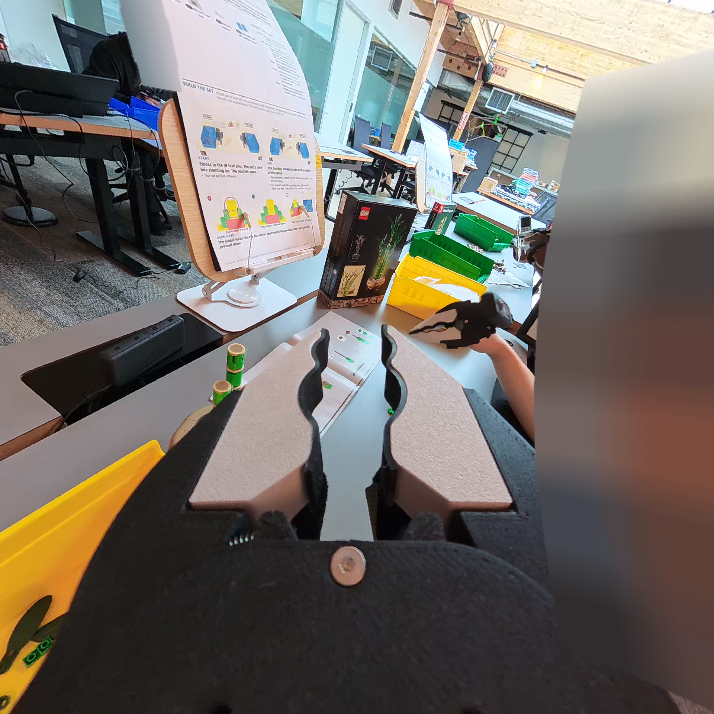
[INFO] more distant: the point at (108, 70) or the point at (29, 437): The point at (108, 70)
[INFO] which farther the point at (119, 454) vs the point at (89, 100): The point at (89, 100)
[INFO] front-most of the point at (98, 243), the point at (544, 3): The point at (98, 243)
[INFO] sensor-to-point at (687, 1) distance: 12.9ft
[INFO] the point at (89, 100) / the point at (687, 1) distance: 23.2ft
